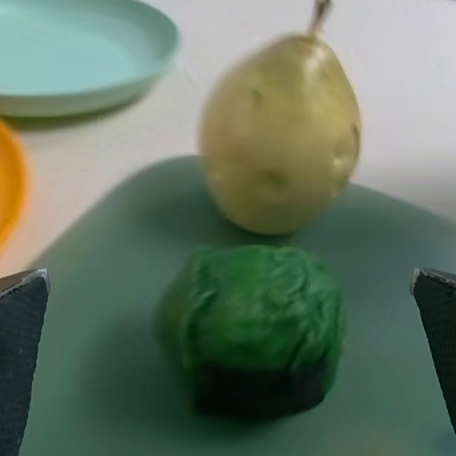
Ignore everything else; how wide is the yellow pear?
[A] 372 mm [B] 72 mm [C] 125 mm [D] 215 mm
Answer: B
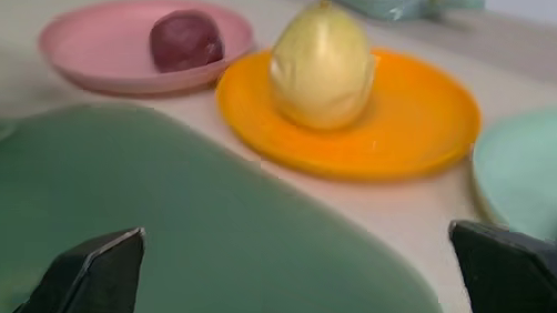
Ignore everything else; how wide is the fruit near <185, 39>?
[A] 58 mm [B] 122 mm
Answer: A
